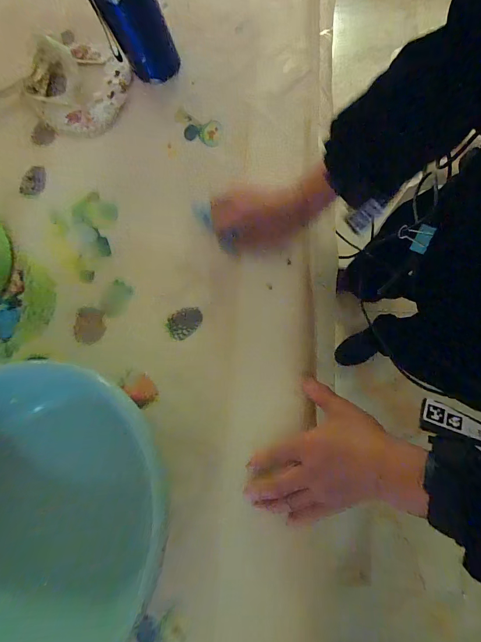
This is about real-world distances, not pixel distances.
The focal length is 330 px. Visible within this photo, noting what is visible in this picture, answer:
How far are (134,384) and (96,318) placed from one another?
0.312ft

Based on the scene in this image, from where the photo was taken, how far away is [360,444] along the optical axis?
12.81 inches

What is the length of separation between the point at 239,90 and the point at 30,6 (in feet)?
1.586

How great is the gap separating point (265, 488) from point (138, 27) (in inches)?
22.16

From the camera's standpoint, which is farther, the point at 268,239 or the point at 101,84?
the point at 101,84

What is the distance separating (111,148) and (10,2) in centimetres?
44.0

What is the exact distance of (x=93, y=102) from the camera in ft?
1.566

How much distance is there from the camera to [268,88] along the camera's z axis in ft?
1.485

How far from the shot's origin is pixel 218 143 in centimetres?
44.3

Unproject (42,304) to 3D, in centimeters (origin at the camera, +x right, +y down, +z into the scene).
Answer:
(-24.6, -2.7, 46.2)

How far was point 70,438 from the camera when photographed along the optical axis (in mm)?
412

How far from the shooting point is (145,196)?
0.447 meters

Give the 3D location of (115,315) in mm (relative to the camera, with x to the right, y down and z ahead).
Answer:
(-152, -12, 442)

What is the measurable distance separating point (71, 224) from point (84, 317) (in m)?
0.132

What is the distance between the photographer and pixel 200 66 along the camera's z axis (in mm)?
461

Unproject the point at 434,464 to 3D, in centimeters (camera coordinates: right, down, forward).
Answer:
(17.0, 12.3, 29.5)

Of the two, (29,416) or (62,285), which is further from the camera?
(62,285)

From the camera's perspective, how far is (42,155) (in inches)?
19.29

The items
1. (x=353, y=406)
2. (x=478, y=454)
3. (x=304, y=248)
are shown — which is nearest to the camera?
(x=478, y=454)

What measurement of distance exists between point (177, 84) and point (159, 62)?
3.6 cm

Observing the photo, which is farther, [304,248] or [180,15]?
[180,15]

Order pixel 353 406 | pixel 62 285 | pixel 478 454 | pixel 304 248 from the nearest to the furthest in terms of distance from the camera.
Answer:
pixel 478 454
pixel 353 406
pixel 304 248
pixel 62 285

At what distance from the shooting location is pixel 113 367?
0.431 meters
